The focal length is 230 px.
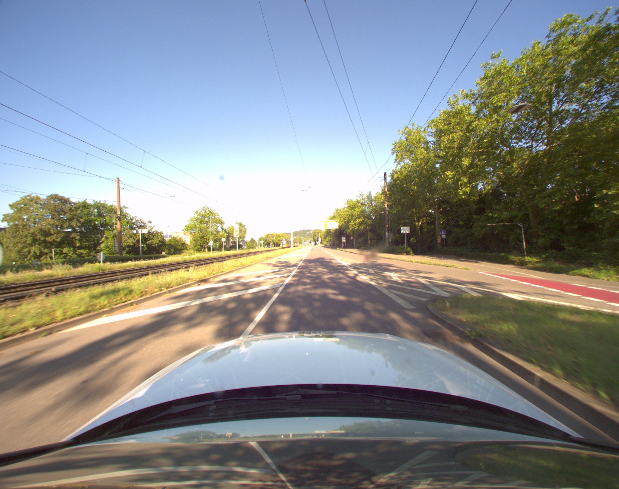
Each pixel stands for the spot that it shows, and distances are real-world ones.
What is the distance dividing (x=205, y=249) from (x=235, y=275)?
63.4 m

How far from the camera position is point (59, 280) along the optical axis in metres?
11.1

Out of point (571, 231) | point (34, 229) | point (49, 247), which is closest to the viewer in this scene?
point (571, 231)

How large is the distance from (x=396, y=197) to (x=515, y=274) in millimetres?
26842

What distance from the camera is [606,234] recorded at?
12.4 meters

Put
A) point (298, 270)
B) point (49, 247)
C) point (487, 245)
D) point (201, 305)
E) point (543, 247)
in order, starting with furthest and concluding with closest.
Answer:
point (49, 247), point (487, 245), point (543, 247), point (298, 270), point (201, 305)

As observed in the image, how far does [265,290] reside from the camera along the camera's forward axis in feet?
25.3

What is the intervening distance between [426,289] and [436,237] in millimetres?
29686

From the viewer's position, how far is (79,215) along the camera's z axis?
45940mm

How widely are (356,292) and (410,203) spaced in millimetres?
31215

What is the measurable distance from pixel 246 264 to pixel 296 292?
9.65 metres

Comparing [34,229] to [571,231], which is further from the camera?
[34,229]

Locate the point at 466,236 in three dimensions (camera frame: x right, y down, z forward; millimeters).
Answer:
(16798, -710, 25552)

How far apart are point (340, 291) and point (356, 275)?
378cm

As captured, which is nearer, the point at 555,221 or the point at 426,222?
the point at 555,221

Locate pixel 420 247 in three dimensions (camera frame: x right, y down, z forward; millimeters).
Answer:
(18893, 734, 40895)

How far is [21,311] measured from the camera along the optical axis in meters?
4.48

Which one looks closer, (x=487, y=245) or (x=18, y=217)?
(x=487, y=245)

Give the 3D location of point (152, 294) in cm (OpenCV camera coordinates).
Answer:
(-471, 147, 675)

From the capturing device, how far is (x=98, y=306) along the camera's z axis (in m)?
5.25

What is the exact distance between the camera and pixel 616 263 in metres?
11.8

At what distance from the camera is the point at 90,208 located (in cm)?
4504

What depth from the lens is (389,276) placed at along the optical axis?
35.4 ft
